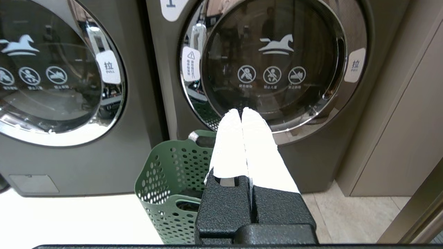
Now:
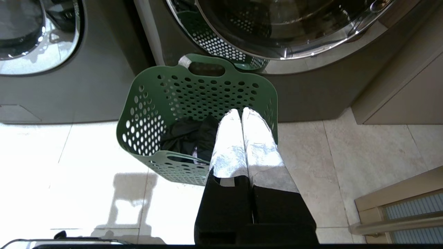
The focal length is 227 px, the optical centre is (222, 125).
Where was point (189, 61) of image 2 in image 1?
[197, 135]
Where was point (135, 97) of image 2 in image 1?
[151, 163]
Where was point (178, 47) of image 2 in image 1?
[190, 129]
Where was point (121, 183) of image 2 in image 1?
out of view
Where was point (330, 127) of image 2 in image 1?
[320, 199]
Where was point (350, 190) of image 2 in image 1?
out of view
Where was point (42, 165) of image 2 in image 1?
[48, 236]
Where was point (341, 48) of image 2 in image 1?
[310, 125]
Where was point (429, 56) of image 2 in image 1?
[378, 131]
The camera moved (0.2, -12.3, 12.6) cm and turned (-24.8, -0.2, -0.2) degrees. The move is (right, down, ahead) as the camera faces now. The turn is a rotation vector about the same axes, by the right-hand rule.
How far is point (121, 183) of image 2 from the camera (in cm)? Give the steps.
Same point in image 1: out of view, so can't triangulate
Depth ≈ 77.1 cm
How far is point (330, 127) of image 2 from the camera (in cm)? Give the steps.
Same point in image 1: (320, 199)
Lens distortion: small
With the camera's turn undone = (320, 199) rotated by (24.8, 0.2, 0.2) degrees = (317, 99)
Parallax in y = 99 - 127 = -28 px
Pixels from centre = 99 - 125 = -26 px
Depth = (focal length × move down - pixels from centre × move ahead) / parallax = (227 × (-12.3) - (-26) × 12.6) / (-28) = (-2792.1 - (-327.6)) / (-28) = -2464.5 / (-28) = 88.0 cm
